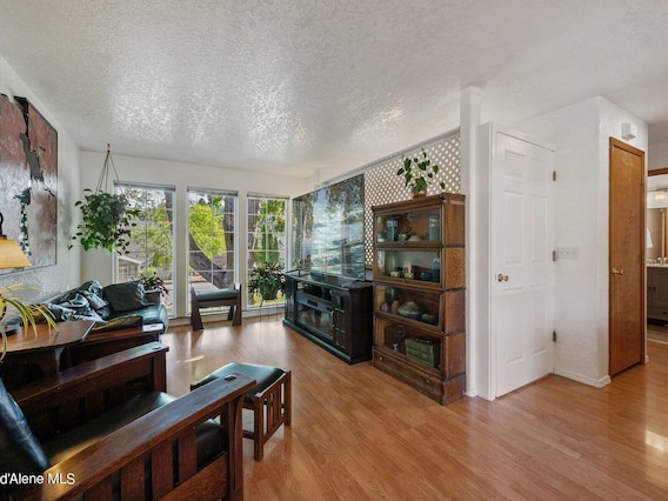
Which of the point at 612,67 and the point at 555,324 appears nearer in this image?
the point at 612,67

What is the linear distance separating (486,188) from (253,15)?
2016 mm

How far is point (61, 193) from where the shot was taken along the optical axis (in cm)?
327

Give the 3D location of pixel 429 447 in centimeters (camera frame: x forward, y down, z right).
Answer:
(186, 123, 60)

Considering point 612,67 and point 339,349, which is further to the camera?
point 339,349

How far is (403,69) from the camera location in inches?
86.7

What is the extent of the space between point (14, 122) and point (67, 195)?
1.67 m

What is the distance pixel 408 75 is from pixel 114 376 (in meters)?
2.70

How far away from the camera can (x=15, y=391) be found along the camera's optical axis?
4.02ft

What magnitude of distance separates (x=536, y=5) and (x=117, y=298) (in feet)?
15.4

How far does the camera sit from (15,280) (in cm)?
220

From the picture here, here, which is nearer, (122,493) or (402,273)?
(122,493)

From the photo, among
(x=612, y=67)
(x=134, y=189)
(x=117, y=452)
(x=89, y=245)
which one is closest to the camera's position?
(x=117, y=452)

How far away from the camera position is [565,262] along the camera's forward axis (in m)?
2.84

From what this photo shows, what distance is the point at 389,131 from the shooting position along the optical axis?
135 inches

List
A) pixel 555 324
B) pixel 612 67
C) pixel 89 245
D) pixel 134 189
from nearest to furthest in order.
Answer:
pixel 612 67 < pixel 555 324 < pixel 89 245 < pixel 134 189

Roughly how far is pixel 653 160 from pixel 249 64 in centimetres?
508

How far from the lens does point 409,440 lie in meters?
1.93

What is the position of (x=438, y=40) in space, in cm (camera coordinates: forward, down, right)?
(188, -132, 66)

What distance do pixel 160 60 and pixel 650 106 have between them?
424 cm

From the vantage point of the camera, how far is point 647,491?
1.52 metres

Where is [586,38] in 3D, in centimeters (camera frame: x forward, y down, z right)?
(186, -132, 157)

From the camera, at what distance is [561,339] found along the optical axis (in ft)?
9.39
